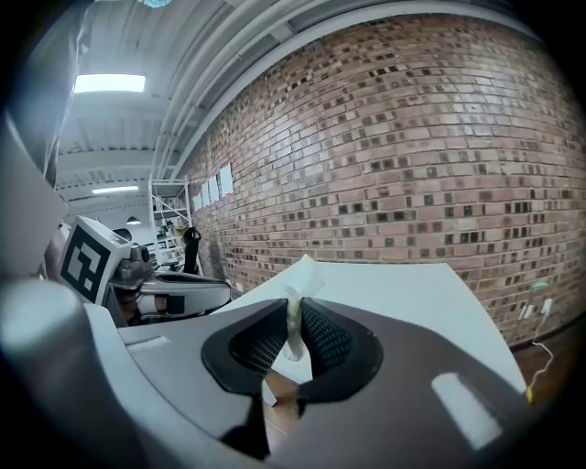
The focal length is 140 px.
When you look at this photo, can you tell me which of the two, the point at 390,207 or the point at 274,302, is positioned farther away from the camera that took it?

Of the point at 390,207 and the point at 274,302, the more remote from the camera is the point at 390,207.

Guess how far the point at 200,308 is from the lens.

The camera is separated from the point at 200,308 by 119 millimetres.

Let me know whether the point at 177,146 is farther from the camera than 1000 millimetres.

yes

From the camera's viewpoint, is the point at 270,156 closer in than the point at 274,307?

no

How far is the point at 304,296 from me, looking through this camera?

In this image, the depth of the point at 304,296 is roughly 113 millimetres.

need distance the point at 200,308 to the point at 177,146

distance from the point at 200,308 to the point at 177,146 is roughly 3428 millimetres

How far does the point at 274,307 sit from the point at 270,156?

Taking depth into account, the point at 270,156 and the point at 274,307 are 987 millimetres apart.

